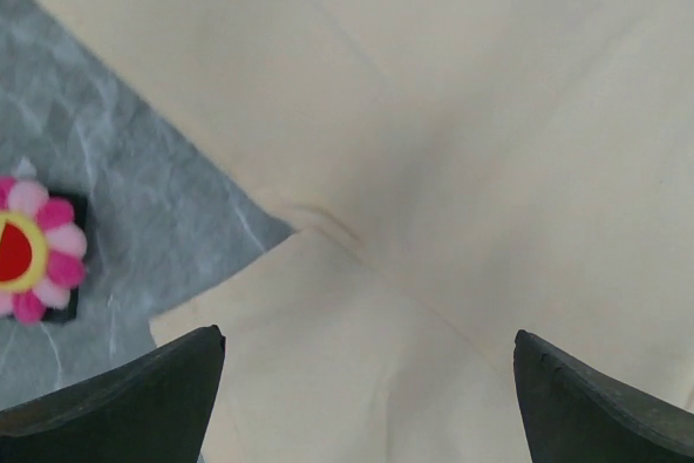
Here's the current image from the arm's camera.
> Compute the distance along the gripper's forward axis from the finger tips to the pink-petalled brooch at (13, 237). Answer in millimeters. Format: JSON
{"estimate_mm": 87}
> Side offset from my fingertips to the pink-petalled brooch at (13, 237) in millimeters? Format: JSON Count left as positive.
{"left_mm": 176}
> Determine if the cloth at (531, 156) is positioned left of the end effector. Format: JSON
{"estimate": false}
